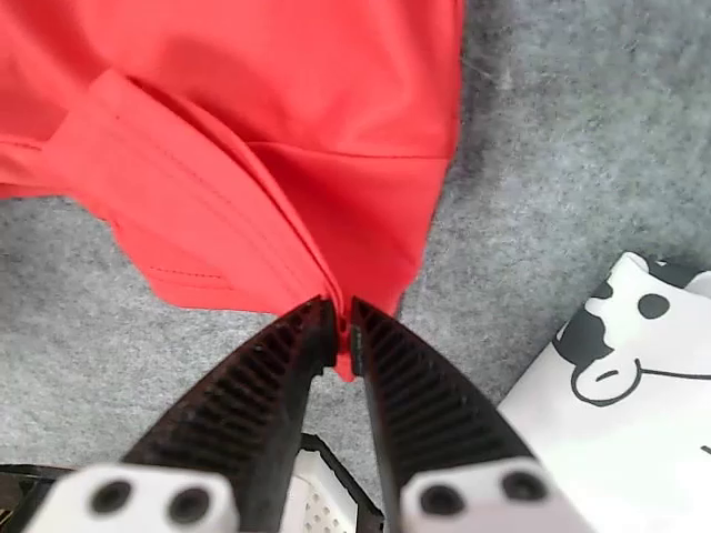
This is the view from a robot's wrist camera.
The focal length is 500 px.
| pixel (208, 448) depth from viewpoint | 9 centimetres |
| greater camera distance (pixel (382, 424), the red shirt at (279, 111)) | the red shirt at (279, 111) |
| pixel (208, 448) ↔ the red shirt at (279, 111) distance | 12 centimetres |
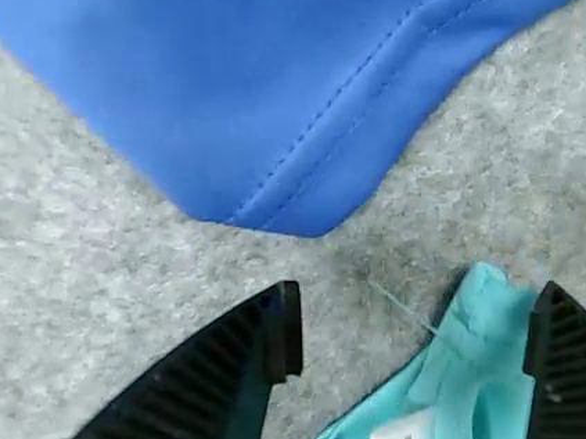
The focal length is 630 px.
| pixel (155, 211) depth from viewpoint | 13 centimetres |
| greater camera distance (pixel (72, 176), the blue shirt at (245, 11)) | pixel (72, 176) |
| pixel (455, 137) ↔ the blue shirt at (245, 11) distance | 5 centimetres |
